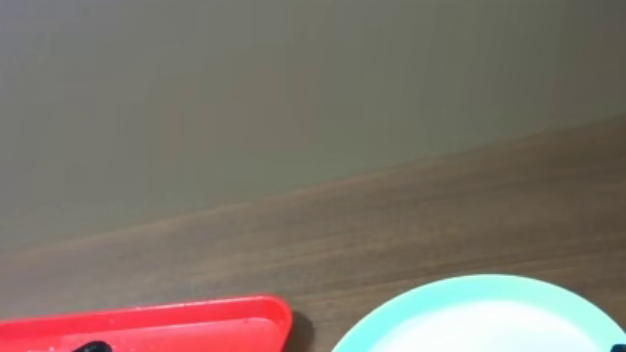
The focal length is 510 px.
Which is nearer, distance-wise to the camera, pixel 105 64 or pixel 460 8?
pixel 460 8

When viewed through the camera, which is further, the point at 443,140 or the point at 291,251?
the point at 443,140

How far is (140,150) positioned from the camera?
2.219ft

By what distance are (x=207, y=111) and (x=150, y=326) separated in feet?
0.888

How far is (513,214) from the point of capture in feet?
1.457

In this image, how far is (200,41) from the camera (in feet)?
1.961

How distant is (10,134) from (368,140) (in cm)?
47.3

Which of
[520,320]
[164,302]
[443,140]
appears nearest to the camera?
[520,320]

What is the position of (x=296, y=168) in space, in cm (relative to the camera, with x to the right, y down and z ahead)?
(-1.9, -0.9, 64.7)

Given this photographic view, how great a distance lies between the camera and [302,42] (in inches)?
22.69

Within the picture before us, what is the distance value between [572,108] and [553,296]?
32.4 cm

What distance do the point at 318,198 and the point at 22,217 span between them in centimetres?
45.0

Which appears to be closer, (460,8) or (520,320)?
(520,320)

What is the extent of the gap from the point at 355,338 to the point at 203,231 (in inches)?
13.64

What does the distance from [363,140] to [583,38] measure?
269 mm

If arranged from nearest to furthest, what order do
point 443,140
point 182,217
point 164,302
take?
1. point 164,302
2. point 443,140
3. point 182,217

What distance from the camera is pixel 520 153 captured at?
1.771 feet

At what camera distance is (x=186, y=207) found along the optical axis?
70.4 centimetres

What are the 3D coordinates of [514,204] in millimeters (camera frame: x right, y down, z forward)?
(189, 27, 456)

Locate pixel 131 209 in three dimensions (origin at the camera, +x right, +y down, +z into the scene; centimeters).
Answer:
(-24.8, 4.6, 72.1)

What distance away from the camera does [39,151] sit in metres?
0.706

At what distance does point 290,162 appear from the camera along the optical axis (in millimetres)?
646

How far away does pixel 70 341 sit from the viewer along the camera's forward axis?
0.497 meters
